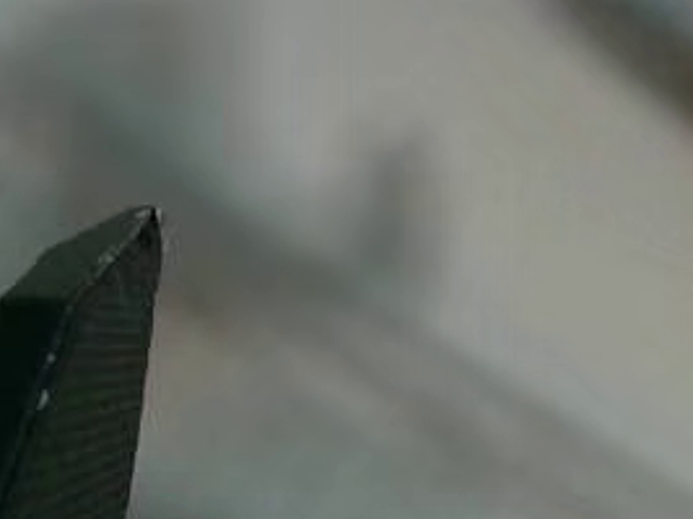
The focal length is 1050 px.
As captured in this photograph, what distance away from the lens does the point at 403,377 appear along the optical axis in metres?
0.282

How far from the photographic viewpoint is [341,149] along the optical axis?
0.292 meters

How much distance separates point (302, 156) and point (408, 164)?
0.030 meters

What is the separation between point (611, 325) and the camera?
0.892 feet

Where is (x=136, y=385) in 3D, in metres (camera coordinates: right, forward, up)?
(-0.020, 0.105, -0.012)

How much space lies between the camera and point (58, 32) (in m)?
0.313

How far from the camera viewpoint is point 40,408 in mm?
79

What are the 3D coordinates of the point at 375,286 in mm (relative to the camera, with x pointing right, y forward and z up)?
(8, 285, -6)

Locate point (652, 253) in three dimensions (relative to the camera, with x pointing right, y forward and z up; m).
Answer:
(0.080, 0.271, 0.002)

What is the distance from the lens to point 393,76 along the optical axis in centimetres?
29.2

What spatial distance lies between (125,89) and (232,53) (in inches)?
1.31

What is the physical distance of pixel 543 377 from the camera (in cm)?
27.4

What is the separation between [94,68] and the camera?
0.309 m

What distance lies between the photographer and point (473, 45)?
0.288 m
